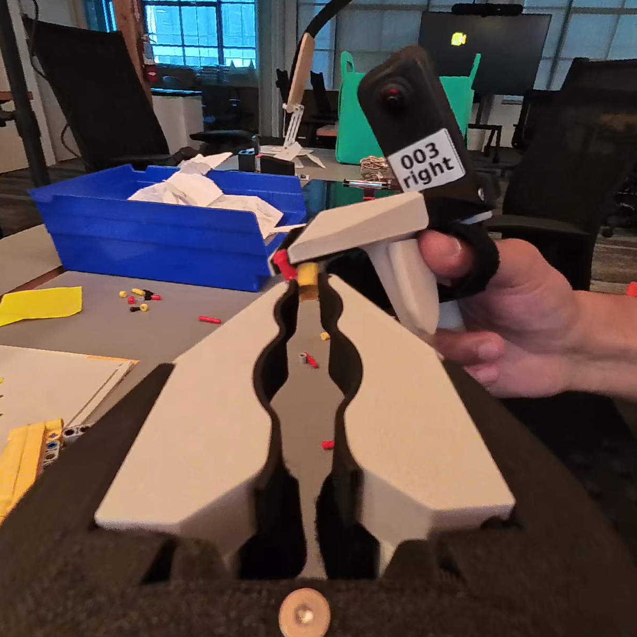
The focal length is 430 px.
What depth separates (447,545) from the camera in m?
0.06

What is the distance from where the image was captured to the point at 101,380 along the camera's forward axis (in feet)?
1.16

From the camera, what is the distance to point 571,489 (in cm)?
6.9

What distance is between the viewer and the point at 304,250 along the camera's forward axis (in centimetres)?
14.3

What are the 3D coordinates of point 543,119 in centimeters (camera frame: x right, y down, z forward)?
(68.4, -60.9, 130.7)

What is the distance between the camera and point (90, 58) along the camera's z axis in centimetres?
128.3

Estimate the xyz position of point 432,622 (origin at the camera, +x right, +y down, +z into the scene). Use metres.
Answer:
(0.013, 0.035, 0.049)

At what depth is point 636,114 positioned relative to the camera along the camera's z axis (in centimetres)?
96.9

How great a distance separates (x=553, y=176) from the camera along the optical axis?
46.32 inches

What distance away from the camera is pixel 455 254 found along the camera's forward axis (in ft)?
0.59

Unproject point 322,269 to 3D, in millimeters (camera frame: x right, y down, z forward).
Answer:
(1, -21, 183)

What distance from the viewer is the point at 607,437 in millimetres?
293
